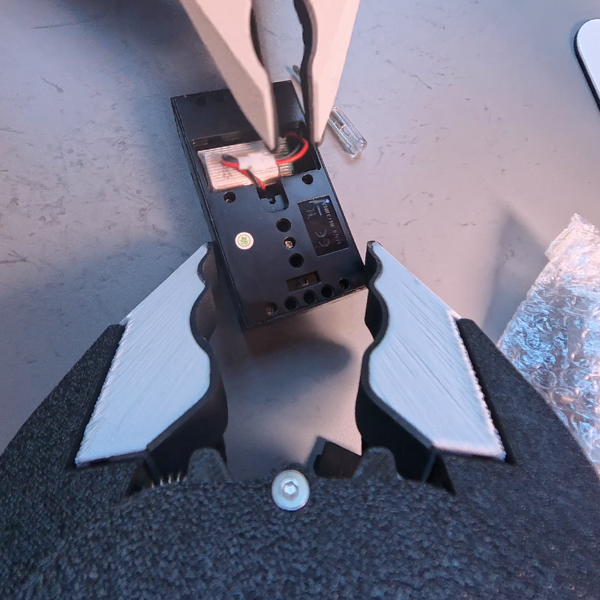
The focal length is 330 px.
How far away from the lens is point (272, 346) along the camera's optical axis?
5.93 inches

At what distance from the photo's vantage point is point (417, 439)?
6.6 centimetres

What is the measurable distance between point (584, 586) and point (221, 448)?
11.5 centimetres

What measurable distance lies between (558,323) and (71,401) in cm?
19.0

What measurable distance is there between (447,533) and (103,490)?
5.4cm

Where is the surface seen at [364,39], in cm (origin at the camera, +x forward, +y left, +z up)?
(19.1, -3.9, 16.0)

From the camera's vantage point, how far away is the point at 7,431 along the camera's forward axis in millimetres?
125

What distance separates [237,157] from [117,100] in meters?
0.073

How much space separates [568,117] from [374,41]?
14.0 cm

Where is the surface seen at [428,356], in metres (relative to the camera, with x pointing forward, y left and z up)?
(0.082, -0.031, -0.013)

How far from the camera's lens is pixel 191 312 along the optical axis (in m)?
0.094

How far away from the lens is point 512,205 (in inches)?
7.56

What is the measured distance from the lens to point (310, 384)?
0.152 metres

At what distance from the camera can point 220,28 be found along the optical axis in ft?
0.345

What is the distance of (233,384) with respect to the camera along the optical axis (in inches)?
5.69

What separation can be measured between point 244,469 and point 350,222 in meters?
0.123

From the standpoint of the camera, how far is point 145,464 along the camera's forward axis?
61 millimetres

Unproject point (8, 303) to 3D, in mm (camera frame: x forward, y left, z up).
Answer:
(131, 118, -1)
